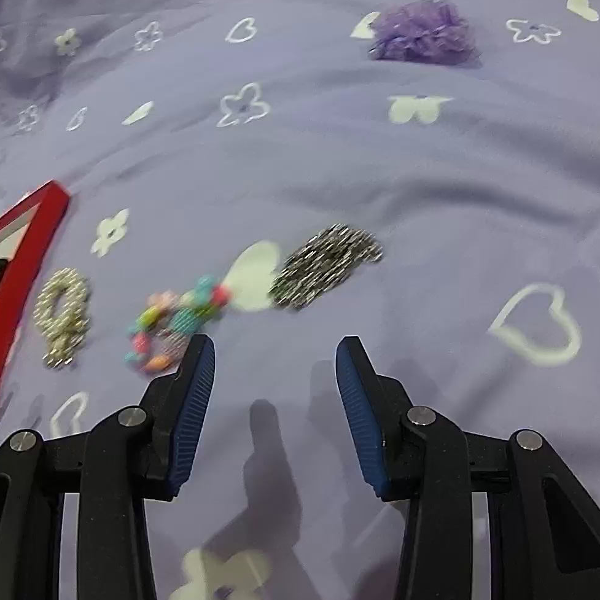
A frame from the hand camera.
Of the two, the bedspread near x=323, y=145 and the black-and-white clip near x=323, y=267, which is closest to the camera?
black-and-white clip

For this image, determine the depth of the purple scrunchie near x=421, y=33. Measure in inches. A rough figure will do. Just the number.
8

